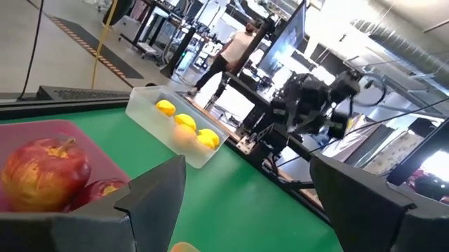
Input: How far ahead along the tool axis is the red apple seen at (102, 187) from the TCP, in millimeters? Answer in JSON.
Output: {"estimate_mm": 114}
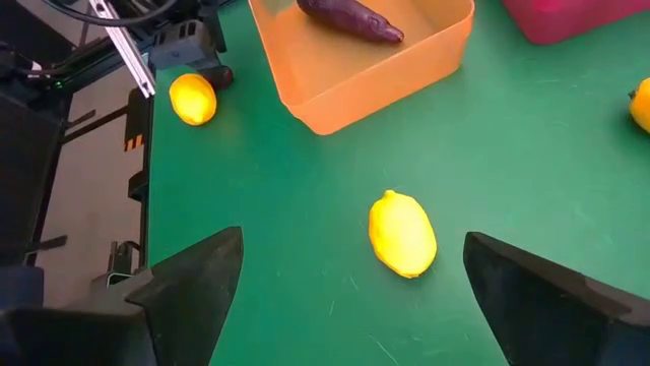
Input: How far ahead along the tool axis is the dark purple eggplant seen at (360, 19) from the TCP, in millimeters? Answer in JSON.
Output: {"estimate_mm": 315}
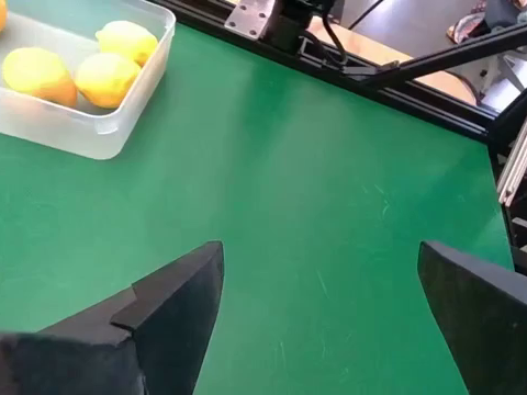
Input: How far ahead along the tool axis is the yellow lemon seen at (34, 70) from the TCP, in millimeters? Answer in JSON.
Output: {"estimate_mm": 238}
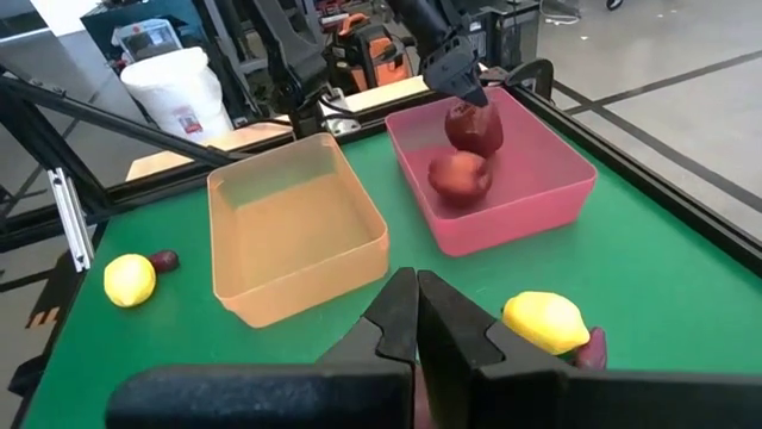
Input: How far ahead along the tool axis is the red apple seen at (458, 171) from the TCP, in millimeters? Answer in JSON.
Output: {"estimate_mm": 346}
